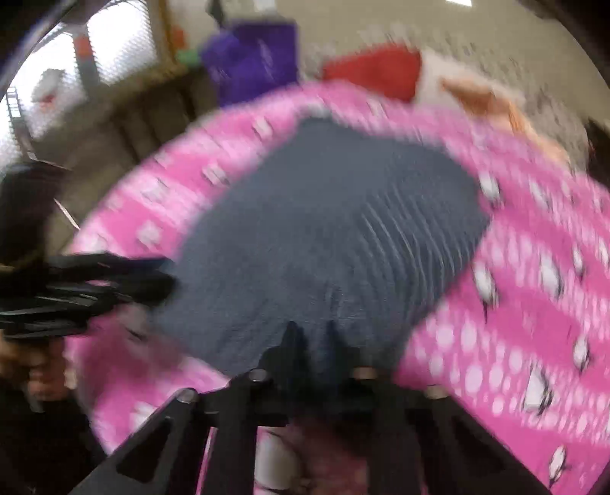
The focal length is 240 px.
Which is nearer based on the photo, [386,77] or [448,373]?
[448,373]

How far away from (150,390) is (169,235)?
193 mm

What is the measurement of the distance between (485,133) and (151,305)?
1.843 ft

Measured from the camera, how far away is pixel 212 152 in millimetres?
368

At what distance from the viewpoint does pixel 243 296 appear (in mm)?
141

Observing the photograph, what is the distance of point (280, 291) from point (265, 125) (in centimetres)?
37.6

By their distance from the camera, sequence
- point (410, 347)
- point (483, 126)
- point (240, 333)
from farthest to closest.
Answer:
point (483, 126) → point (410, 347) → point (240, 333)

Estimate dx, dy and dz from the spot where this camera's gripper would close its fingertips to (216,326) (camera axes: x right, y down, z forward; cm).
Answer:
(-5.6, -0.1, 0.4)

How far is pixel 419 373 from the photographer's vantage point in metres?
0.14

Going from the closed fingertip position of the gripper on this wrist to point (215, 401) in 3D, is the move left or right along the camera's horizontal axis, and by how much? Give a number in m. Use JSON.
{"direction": "left", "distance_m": 0.032}

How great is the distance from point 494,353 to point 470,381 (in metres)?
0.04

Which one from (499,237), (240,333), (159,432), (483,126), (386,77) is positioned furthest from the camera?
(386,77)

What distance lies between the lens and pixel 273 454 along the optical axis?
0.362 ft

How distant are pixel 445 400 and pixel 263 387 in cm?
6.8

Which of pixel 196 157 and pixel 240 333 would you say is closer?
pixel 240 333

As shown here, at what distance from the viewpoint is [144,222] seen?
290mm

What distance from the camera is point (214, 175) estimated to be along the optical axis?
1.090ft

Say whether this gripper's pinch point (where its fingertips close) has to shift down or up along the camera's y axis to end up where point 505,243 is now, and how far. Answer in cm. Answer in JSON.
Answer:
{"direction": "up", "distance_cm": 6.3}

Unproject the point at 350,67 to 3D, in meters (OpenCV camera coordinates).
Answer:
(0.166, -0.756, 0.635)

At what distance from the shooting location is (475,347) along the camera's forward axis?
5.80 inches

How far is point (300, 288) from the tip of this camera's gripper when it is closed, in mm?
28

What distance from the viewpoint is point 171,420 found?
0.05m

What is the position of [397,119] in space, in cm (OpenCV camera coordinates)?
(15.7, -25.8, 32.7)

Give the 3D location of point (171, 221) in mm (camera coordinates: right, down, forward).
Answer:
(-187, -65, 283)

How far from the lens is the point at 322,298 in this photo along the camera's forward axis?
0.444 ft

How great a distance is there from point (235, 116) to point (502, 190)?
0.51 meters

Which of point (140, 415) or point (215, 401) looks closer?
point (215, 401)
